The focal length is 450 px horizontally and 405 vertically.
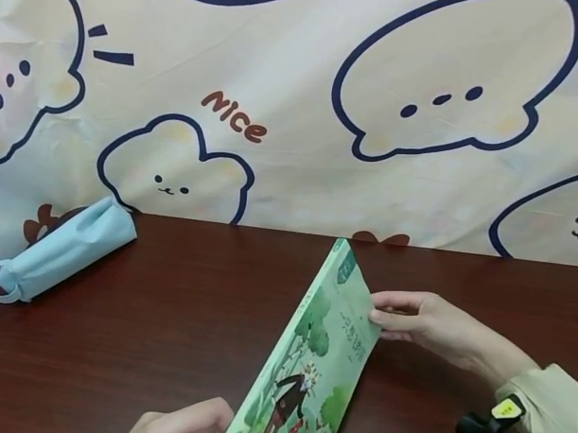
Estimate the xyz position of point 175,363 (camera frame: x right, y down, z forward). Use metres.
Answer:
(-0.135, 0.194, 0.519)

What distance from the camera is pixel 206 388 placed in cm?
49.5

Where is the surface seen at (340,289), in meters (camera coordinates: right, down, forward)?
(0.047, 0.074, 0.422)

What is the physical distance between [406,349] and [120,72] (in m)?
0.541

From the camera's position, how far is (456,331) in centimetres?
46.5

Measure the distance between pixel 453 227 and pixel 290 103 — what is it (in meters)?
0.326

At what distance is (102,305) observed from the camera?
58.7 centimetres

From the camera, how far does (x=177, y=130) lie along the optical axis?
65.0 cm

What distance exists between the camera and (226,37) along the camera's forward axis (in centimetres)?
54.8

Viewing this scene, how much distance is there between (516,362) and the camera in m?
0.444

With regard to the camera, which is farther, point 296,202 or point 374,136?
point 296,202

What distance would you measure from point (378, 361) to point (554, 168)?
0.358 m

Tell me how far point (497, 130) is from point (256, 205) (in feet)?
1.147

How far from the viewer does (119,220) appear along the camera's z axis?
667 mm

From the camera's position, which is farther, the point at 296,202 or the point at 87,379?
the point at 296,202

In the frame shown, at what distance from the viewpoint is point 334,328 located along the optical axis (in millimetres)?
421

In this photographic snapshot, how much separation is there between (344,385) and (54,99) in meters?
0.566

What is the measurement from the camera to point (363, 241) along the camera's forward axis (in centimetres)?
75.0

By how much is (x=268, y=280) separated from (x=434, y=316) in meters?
0.256

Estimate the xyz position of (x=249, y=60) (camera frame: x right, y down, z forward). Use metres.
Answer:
(-0.050, -0.216, 0.568)

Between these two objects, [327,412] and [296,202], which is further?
[296,202]

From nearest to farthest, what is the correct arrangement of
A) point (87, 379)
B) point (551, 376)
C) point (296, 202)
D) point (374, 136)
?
point (551, 376), point (87, 379), point (374, 136), point (296, 202)

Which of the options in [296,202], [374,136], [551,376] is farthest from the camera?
[296,202]
